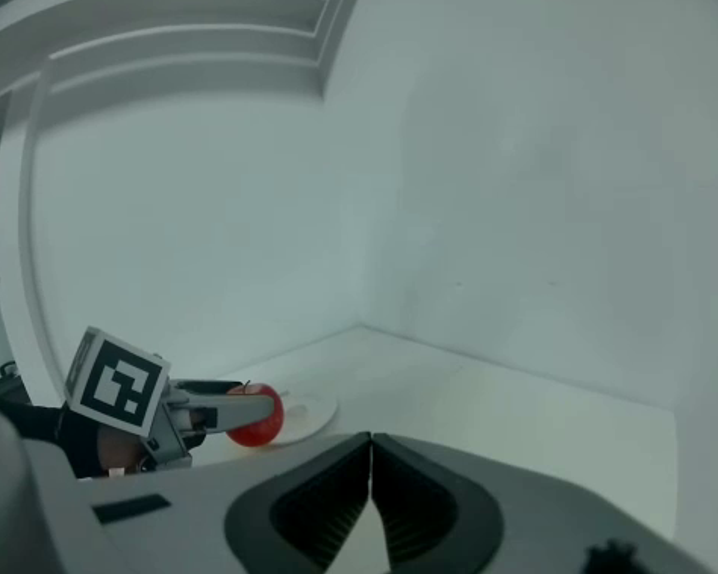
range the spot at pixel (224, 265) to the apple at (255, 435): 19.6 inches
the apple at (255, 435) depth estimate: 8.5 inches
shallower of the spot at pixel (179, 356) and the spot at pixel (564, 467): The spot at pixel (564, 467)
how much farther the spot at pixel (224, 265) is than the spot at pixel (171, 420): 17.3 inches
sensor-to-spot at pixel (383, 341) distance: 23.7 inches
measured depth of the spot at pixel (293, 343): 26.9 inches
the spot at pixel (361, 394) distance from viewpoint: 14.8 inches
